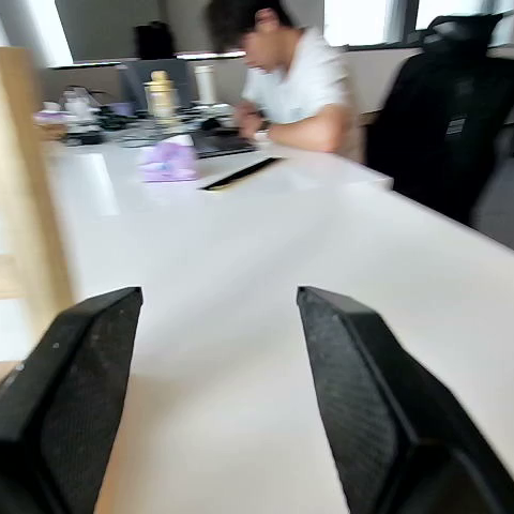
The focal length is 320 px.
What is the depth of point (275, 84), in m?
1.041
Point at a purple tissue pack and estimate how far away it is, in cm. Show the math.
Pixel: (168, 161)
Edge pixels: (140, 163), (195, 156)
Size in pixels = √((195 − 140)² + (163 − 156)²) = 55 px
True size ≈ 12.0 cm
Depth = focal length × true size ÷ size in pixels = 320 × 12.0 ÷ 55 = 69.8 cm
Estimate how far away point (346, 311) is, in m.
0.074
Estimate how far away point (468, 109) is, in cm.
97.7
